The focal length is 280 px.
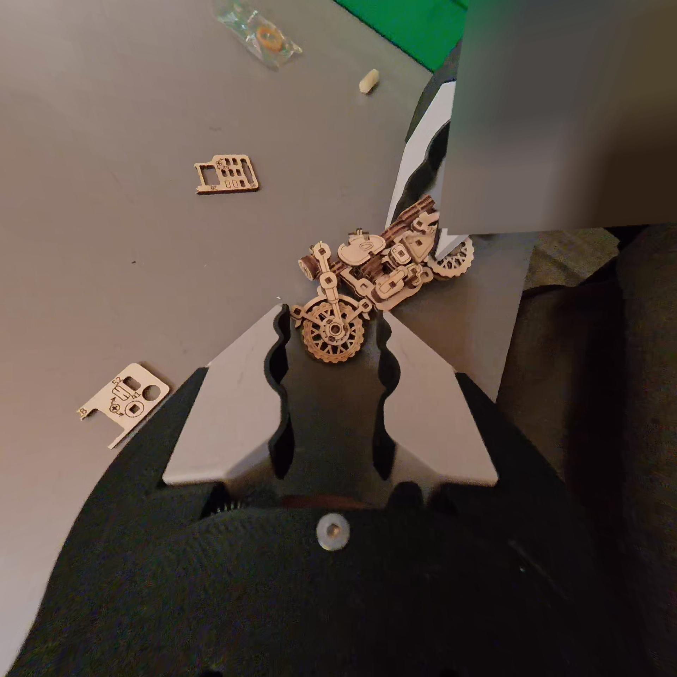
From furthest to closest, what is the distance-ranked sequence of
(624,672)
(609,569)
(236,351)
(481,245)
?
(481,245)
(609,569)
(236,351)
(624,672)

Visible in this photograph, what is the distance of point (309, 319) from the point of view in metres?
0.151

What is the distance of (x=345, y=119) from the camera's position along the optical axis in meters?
0.235

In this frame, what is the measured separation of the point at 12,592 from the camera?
0.331 ft

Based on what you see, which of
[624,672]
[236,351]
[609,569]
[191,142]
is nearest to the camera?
[624,672]

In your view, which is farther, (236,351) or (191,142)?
(191,142)

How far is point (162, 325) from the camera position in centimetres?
14.5

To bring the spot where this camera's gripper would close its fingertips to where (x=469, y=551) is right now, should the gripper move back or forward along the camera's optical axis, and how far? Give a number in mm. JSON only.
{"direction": "back", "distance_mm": 105}

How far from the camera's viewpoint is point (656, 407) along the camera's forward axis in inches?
5.74

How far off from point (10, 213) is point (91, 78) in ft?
0.357

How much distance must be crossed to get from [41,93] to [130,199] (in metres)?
0.085

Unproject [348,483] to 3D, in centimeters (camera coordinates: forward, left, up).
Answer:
(14.6, -0.5, -7.5)

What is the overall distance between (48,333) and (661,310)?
1.066 ft

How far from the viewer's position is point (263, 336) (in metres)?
0.109

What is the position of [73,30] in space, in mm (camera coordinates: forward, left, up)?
(186, 174, 202)

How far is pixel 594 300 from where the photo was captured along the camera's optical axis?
22.1cm

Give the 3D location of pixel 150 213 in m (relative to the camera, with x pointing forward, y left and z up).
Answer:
(0.162, 0.107, 0.071)

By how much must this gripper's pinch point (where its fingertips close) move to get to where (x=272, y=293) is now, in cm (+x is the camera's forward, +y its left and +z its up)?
(1.5, 3.9, 1.2)

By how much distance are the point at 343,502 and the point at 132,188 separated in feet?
0.683

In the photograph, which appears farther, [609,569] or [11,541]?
[609,569]

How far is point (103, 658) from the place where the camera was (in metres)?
0.038

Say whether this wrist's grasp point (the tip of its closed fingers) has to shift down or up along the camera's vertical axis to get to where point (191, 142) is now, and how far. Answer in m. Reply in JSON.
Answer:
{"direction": "up", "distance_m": 0.113}

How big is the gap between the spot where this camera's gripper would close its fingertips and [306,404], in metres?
0.053

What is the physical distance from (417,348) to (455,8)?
33.7cm

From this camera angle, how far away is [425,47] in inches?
11.11

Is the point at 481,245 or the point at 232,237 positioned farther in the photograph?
the point at 481,245

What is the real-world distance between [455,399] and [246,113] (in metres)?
0.242
